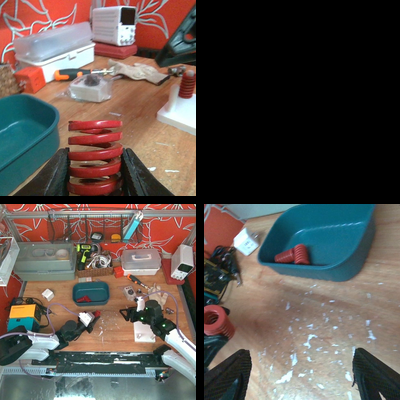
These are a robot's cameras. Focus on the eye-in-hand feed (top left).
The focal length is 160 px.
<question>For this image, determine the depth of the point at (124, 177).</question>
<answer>Looks like 8.2 cm.</answer>
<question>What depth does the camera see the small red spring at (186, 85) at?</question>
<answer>Roughly 34.1 cm.</answer>
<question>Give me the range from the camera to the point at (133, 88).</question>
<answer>I'd say 44.3 cm.</answer>
